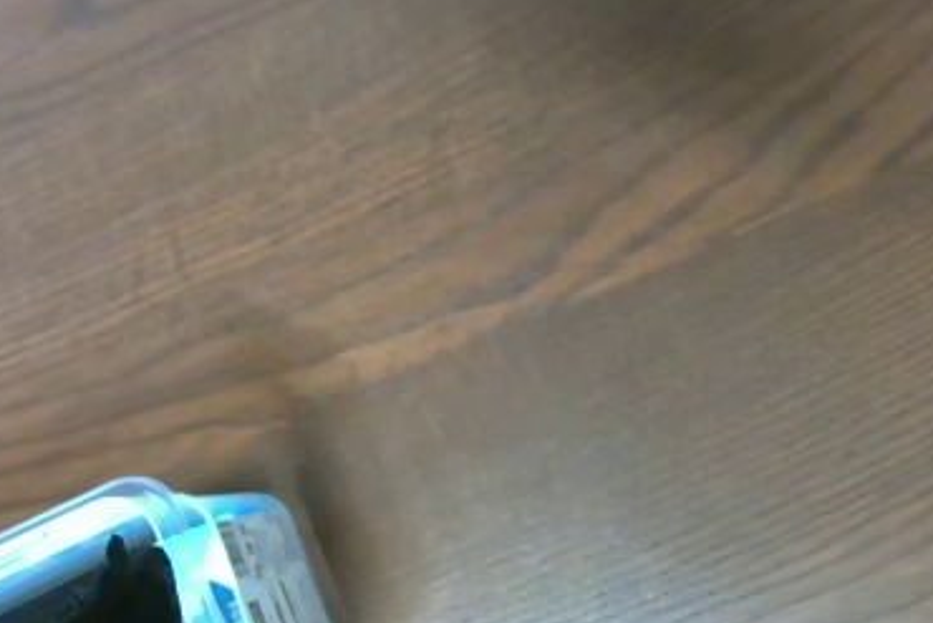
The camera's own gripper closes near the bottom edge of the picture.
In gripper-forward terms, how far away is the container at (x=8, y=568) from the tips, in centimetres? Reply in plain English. The fingertips would draw even with the container at (x=8, y=568) after a forward move of 14 cm.
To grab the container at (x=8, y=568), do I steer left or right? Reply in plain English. With the gripper as reference, the container at (x=8, y=568) sits to the left.
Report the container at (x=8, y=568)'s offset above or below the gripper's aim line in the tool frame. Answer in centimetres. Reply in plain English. For the arm to point straight at the container at (x=8, y=568), its up/down shift in the end effector's frame is 12 cm down.
